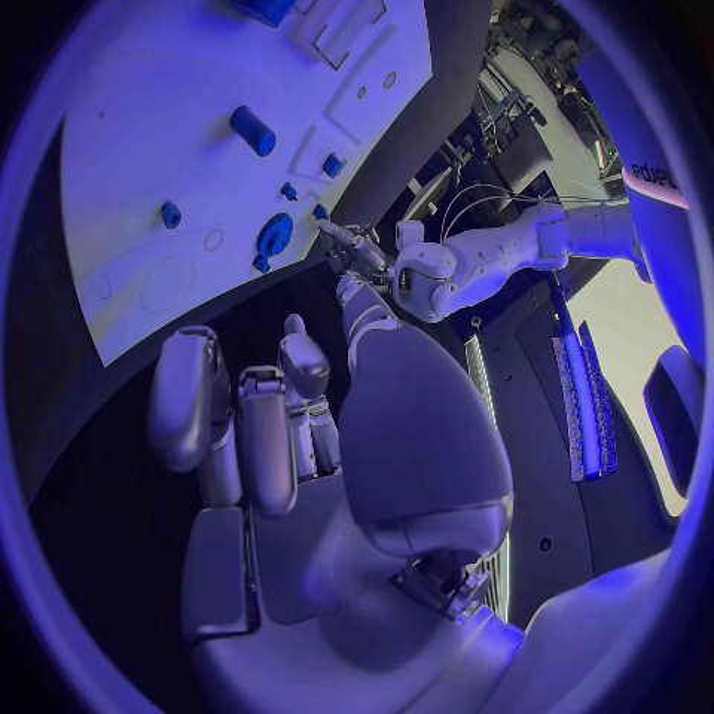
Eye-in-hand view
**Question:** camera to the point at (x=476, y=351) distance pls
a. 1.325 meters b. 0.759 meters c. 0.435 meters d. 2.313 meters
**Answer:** d. 2.313 meters

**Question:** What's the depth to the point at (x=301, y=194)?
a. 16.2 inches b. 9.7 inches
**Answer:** b. 9.7 inches

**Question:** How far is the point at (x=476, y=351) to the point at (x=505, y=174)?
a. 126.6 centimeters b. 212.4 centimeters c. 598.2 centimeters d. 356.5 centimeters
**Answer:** b. 212.4 centimeters

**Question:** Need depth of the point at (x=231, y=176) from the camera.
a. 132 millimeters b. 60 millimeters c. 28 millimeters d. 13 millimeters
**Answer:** a. 132 millimeters

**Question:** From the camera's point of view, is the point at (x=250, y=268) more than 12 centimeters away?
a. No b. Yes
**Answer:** b. Yes

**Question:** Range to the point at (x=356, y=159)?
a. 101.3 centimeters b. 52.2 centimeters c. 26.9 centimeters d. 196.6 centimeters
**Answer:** c. 26.9 centimeters

